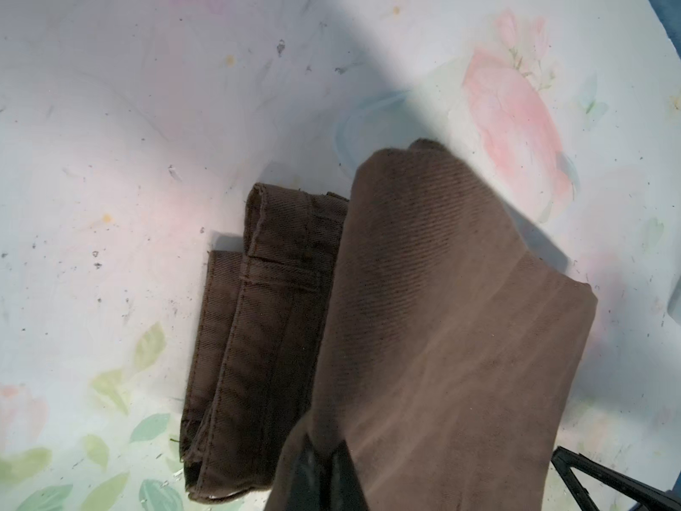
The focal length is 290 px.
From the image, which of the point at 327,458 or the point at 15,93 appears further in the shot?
the point at 15,93

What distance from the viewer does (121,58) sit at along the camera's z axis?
156 mm

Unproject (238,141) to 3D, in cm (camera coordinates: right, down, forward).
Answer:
(-6.7, -6.8, 18.5)

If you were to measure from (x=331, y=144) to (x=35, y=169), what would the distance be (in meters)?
0.172

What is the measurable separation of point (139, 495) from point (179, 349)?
0.337 ft

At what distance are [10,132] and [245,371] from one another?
17.2cm

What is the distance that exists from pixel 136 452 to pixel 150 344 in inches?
2.84

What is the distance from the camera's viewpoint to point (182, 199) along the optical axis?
0.176 metres

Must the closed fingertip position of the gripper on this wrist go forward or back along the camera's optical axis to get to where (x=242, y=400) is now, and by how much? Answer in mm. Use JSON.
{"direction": "forward", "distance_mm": 80}

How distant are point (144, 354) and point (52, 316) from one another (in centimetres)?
5.3

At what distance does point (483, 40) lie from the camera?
10.00 inches

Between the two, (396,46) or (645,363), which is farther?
(645,363)

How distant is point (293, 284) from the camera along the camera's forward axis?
0.181 meters

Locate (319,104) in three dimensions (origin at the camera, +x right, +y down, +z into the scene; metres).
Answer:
(-0.015, -0.097, 0.204)

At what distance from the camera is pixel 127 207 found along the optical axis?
0.539 feet

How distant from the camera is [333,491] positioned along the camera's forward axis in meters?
0.066

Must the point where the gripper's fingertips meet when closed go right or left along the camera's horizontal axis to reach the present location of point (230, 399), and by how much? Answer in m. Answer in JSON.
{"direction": "left", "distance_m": 0.062}

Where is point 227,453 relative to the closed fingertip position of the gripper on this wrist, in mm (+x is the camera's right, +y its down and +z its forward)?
(-63, 57, 74)

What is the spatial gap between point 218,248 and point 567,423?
0.484 m

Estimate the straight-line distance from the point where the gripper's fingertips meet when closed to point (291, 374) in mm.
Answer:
100

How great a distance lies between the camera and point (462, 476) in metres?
0.261

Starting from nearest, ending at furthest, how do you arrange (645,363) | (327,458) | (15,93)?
(327,458) < (15,93) < (645,363)

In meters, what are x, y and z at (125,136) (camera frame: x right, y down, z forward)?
(-0.124, -0.064, 0.160)

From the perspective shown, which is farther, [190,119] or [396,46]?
[396,46]

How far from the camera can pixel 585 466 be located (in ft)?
0.871

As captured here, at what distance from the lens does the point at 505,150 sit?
0.919 ft

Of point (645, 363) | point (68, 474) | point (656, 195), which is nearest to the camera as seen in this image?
point (68, 474)
